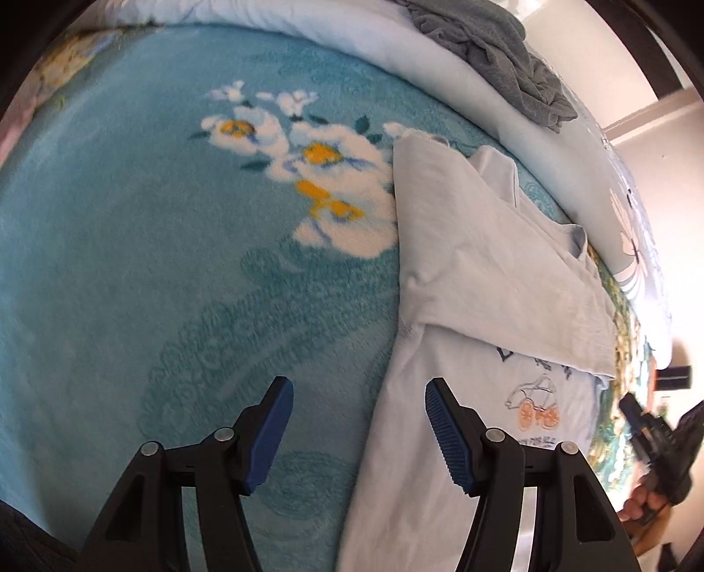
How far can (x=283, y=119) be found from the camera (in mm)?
180

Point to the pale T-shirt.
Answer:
(479,308)

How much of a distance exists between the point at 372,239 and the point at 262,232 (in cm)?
7.6

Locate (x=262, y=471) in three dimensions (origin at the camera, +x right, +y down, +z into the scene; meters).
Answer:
(-0.030, 0.051, 0.070)

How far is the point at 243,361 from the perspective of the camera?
14.7cm

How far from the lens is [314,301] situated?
0.540 ft

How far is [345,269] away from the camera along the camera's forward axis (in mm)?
173

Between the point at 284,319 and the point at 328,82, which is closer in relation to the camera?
the point at 284,319

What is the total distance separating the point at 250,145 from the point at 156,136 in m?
0.076

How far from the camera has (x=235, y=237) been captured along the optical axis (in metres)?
0.154

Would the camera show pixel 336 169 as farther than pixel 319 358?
Yes

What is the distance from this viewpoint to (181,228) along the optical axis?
0.135 metres

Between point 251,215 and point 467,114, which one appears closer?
point 251,215

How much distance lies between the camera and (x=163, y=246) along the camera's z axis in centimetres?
12.8

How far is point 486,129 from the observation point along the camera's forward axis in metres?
0.268

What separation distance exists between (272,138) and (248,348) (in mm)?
158

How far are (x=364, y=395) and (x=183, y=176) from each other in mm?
183

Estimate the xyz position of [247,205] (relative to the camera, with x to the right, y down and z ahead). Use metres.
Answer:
(-0.072, -0.068, 0.161)
